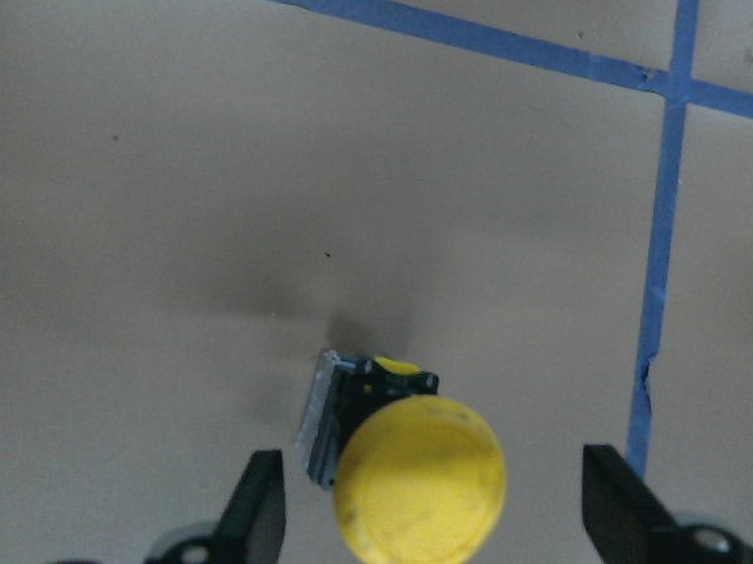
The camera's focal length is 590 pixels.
1. Lateral offset, tool tip to the yellow cap at (x=419, y=488)? (in cm) Just the number. Count right as positive.
-0.5
2. Please tell me the depth of the yellow cap at (x=419, y=488) as seen from the camera. (in cm) Just the number.
12.4
